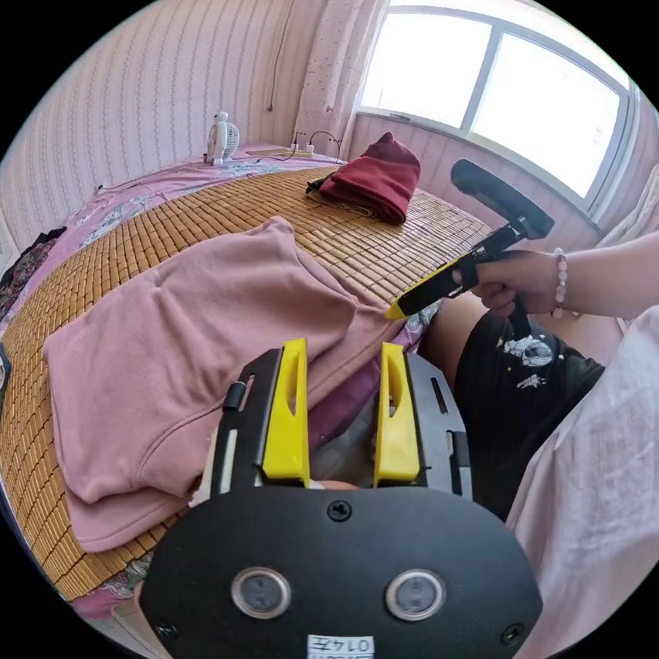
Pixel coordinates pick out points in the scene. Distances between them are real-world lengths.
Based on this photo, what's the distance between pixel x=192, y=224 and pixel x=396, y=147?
839 mm
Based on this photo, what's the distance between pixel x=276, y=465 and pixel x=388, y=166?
1000 mm
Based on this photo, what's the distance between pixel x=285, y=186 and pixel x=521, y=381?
1089 mm
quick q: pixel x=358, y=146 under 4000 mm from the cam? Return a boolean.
true
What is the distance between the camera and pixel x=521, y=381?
228 mm
